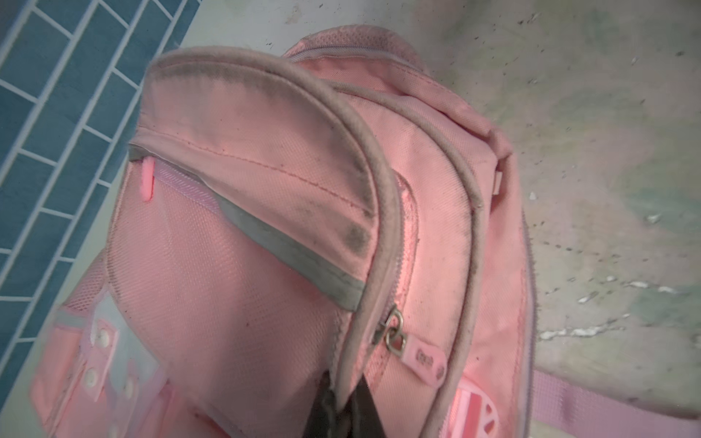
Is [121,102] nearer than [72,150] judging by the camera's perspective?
No

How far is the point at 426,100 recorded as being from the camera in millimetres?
132

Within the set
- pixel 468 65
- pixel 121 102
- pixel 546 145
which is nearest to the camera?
pixel 546 145

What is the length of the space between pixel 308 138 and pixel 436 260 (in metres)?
0.067

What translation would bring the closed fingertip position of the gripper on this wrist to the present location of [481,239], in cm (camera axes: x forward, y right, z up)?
(0.9, 6.0, 5.1)

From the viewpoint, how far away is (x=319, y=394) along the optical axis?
3.13 inches

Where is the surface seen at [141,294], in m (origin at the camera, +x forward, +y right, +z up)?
(0.168, -0.136, -0.035)

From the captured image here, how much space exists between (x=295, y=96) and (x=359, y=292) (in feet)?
0.201

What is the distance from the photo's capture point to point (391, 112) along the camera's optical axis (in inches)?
4.72

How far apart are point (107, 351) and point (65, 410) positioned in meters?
0.085

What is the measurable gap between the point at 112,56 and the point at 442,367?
558 millimetres

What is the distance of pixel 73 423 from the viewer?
0.683 ft

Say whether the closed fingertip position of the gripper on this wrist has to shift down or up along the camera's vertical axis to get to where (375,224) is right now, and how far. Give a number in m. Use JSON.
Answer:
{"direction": "up", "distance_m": 0.055}

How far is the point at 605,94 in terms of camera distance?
0.178 m

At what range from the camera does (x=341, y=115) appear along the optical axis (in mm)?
72

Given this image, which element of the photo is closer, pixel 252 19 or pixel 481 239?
pixel 481 239

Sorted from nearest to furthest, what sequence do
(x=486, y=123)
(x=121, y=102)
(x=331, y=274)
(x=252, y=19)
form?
(x=331, y=274), (x=486, y=123), (x=252, y=19), (x=121, y=102)

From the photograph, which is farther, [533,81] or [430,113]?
[533,81]

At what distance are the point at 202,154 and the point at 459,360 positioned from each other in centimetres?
14.1

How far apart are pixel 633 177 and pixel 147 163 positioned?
1.046 feet

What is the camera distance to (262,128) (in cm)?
9.3

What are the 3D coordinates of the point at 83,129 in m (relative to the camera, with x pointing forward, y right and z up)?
(0.363, -0.380, 0.154)

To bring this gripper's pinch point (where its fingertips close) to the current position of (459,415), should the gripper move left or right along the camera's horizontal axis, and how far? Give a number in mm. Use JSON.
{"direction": "right", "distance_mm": 56}

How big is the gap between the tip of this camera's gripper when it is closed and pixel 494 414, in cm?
8.2

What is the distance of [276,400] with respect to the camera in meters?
0.099

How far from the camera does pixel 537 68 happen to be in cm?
19.8

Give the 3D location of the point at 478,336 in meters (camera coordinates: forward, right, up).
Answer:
(0.117, 0.066, -0.043)
